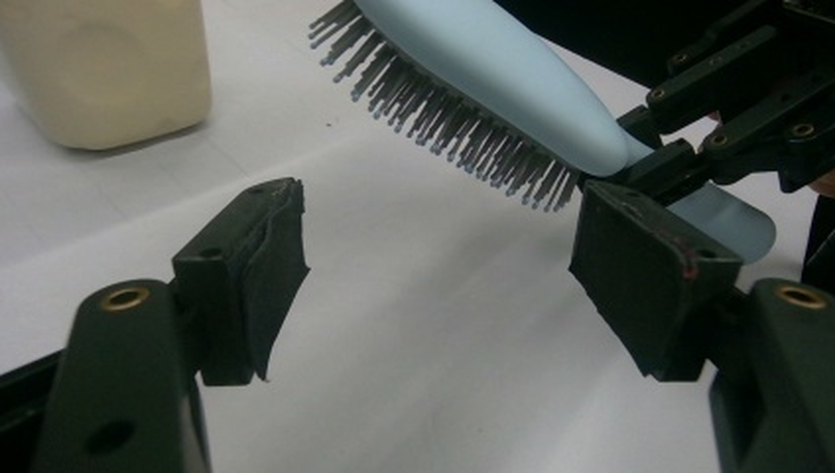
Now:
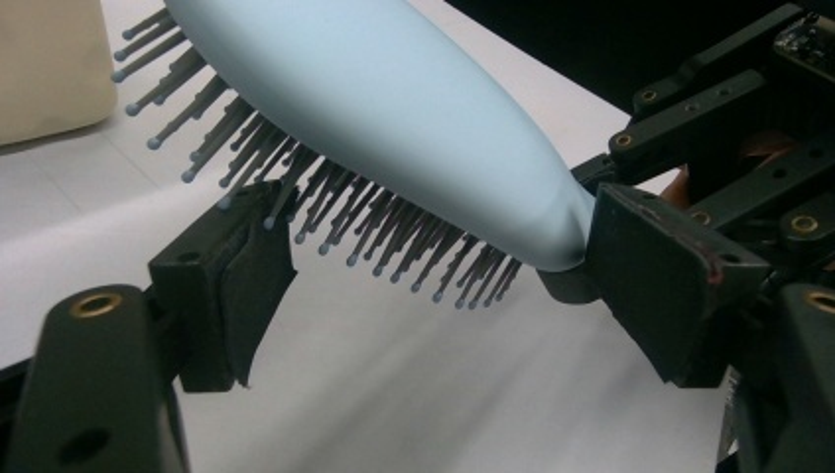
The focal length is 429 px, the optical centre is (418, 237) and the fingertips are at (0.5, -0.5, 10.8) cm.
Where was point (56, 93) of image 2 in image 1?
[169, 99]
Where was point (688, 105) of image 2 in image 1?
[712, 60]
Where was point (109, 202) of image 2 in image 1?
[210, 186]
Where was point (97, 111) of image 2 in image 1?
[196, 114]
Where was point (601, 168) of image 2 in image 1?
[638, 115]
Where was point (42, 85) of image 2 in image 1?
[160, 92]
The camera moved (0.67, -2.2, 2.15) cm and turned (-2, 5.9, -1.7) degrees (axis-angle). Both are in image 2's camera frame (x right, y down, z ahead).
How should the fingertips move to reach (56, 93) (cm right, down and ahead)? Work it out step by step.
In image 1: (169, 99)
Lens distortion: small
Without the rotation = (169, 99) rotated by (2, -5.9, 1.7) degrees = (107, 63)
Disparity in x = 107 - 56 = 51 px
Pixels from centre = 107 - 418 = -311 px
Depth = (focal length × move right - pixels from centre × move ahead) / disparity = (429 × 0.67 - (-311) × 2.15) / 51 = (287.43 - (-668.65)) / 51 = 956.08 / 51 = 18.7 cm
Right of the camera ≈ -16.0 cm
Down from the camera ≈ -6.3 cm
Offset = (right, down, depth) - fingertips = (-16.0, -6.3, 18.7) - (0.5, -0.5, 10.8) = (-16.5, -5.8, 7.9) cm
Between the fingers? no
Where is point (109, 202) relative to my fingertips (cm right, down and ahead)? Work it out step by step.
In image 1: (210, 186)
Lens distortion: small
Without the rotation = (210, 186) rotated by (2, -5.9, 1.7) degrees = (153, 160)
Disparity in x = 153 - 109 = 44 px
Pixels from centre = 153 - 418 = -265 px
Depth = (focal length × move right - pixels from centre × move ahead) / disparity = (429 × 0.67 - (-265) × 2.15) / 44 = (287.43 - (-569.75)) / 44 = 857.18 / 44 = 19.5 cm
Right of the camera ≈ -14.2 cm
Down from the camera ≈ -1.6 cm
Offset = (right, down, depth) - fingertips = (-14.2, -1.6, 19.5) - (0.5, -0.5, 10.8) = (-14.7, -1.1, 8.7) cm
Between the fingers? no
